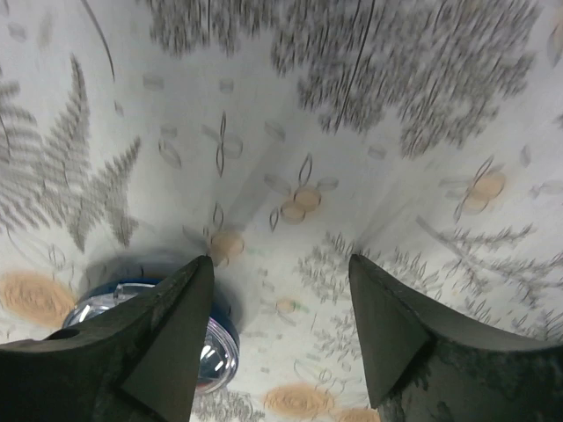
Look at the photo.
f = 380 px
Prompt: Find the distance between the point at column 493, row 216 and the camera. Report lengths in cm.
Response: 13.4 cm

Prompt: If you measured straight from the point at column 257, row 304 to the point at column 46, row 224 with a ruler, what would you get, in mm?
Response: 90 mm

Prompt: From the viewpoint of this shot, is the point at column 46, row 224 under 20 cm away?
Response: yes

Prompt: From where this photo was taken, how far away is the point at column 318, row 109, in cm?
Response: 11.3 cm

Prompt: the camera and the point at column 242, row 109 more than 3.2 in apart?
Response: yes

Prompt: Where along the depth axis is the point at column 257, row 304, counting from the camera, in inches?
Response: 6.6 in

